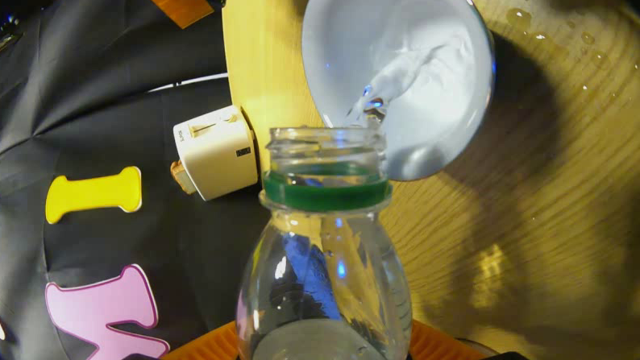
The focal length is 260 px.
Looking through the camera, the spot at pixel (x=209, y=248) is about 470 millimeters away.
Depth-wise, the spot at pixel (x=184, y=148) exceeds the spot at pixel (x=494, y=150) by 318 millimeters.
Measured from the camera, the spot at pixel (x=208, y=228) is 497 millimeters away.
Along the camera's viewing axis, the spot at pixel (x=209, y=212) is 516 millimeters out.
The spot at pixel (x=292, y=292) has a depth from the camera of 72 millimeters.
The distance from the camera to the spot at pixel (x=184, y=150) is 414 millimeters.
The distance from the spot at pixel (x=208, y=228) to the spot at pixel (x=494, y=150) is 524 millimeters.
